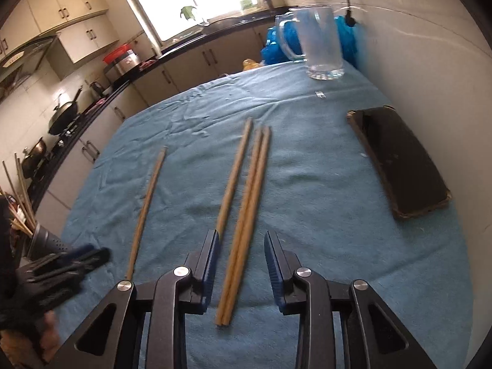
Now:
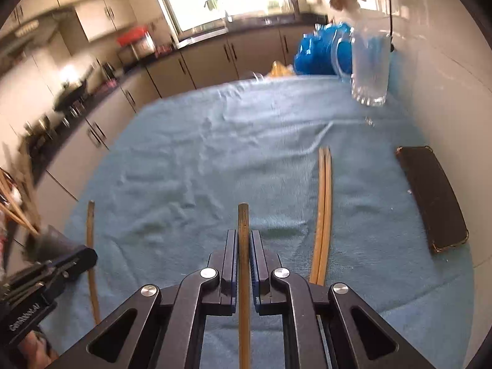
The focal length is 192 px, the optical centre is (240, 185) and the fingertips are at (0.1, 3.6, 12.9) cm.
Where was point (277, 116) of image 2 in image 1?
[228, 106]
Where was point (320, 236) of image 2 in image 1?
[245, 209]
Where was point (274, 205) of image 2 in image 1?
[210, 186]
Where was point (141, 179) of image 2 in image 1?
[116, 181]
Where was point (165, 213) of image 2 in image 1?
[129, 206]
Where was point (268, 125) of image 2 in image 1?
[218, 117]
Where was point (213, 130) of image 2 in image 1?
[174, 130]
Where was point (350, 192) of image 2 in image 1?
[286, 164]
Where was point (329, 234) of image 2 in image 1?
[256, 207]
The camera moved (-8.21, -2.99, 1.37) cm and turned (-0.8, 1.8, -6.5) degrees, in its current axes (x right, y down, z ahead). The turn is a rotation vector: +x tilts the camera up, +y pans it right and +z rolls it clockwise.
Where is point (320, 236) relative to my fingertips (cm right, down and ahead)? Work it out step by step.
Match in image 1: (245, 209)
Lens distortion: too large to triangulate
Estimated depth ≈ 17.7 cm
Right of the camera ≈ 8.2 cm
Down from the camera ≈ 5.2 cm
From the fingertips = (right, down, depth) − fingertips = (8.2, 5.2, 17.7) − (0.1, 3.6, 12.9) = (8.1, 1.6, 4.8) cm
Would closing now pinch that exact spot? no
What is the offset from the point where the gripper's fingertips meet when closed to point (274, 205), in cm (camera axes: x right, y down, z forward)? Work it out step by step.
Match in image 1: (210, 186)
Lens distortion: small
Without the rotation = (210, 186) rotated by (0.8, -1.8, 6.5) degrees = (204, 180)
Shift in x = 204 − 274 = -70 px
Pixels from centre = 204 − 240 = -36 px
Depth = (focal length × move right − pixels from centre × move ahead) / shift = (192 × (-8.21) − (-36) × 1.37) / (-70) = (-1576.32 − (-49.32)) / (-70) = -1527 / (-70) = 21.8 cm
Right of the camera = (x − centre x) × depth / focal length = (274 − 240) × 21.8 / 192 = 3.9 cm
Down from the camera = (y − centre y) × depth / focal length = (205 − 185) × 21.8 / 192 = 2.3 cm
From the fingertips = (right, down, depth) − fingertips = (3.9, 2.3, 21.8) − (0.1, 3.6, 12.9) = (3.8, -1.3, 8.9) cm
Would closing now pinch that exact spot? no
